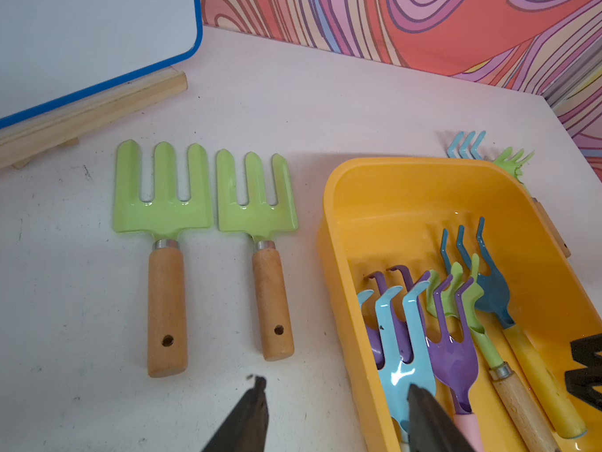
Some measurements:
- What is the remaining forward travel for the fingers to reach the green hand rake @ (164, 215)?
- 15.6 centimetres
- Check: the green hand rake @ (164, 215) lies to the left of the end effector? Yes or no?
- Yes
